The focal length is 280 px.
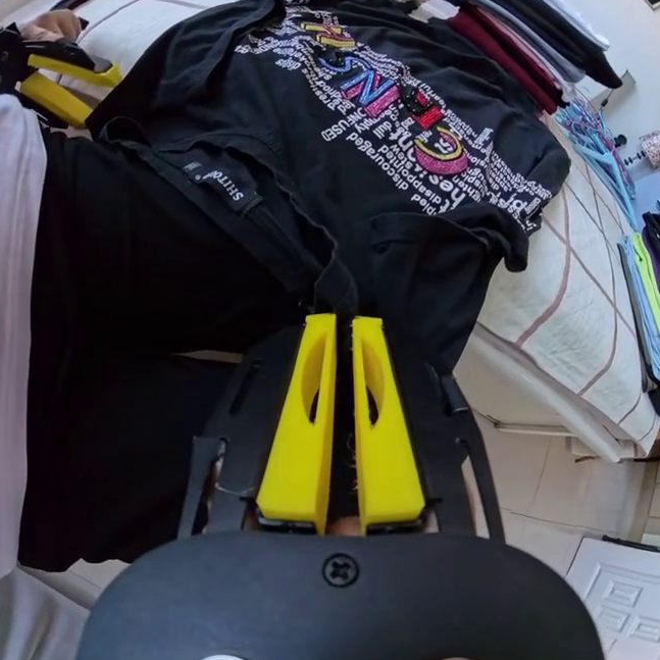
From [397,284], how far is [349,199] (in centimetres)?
8.6

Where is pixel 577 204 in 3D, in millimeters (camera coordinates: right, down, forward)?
(487, -265, 408)

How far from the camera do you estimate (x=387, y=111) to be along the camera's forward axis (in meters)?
0.255

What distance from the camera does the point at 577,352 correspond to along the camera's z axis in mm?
345

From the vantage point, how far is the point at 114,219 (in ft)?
0.565

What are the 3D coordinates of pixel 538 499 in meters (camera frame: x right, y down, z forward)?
(1.012, 0.804, 0.997)

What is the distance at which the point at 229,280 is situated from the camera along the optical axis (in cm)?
22.0

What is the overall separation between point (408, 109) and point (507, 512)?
4.593ft

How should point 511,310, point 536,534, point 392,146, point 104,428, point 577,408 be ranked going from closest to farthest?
1. point 104,428
2. point 392,146
3. point 511,310
4. point 577,408
5. point 536,534

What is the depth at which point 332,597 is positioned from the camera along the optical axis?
0.122 ft

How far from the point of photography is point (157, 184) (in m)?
0.191

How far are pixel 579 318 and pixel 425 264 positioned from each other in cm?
31.2

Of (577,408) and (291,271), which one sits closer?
(291,271)

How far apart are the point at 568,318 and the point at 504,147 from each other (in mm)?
268

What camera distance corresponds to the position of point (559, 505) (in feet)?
3.436

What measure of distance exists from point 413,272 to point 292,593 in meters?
0.219

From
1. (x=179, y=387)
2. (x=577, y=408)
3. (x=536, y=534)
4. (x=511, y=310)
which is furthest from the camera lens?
(x=536, y=534)

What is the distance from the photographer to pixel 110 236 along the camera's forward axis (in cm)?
17.1

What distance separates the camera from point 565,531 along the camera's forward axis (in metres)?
1.042

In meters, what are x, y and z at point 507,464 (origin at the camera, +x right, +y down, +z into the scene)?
(0.744, 0.552, 0.964)

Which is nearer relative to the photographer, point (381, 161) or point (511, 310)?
point (381, 161)

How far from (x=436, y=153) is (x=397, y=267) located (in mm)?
169

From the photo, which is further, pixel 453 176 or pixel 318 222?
pixel 453 176
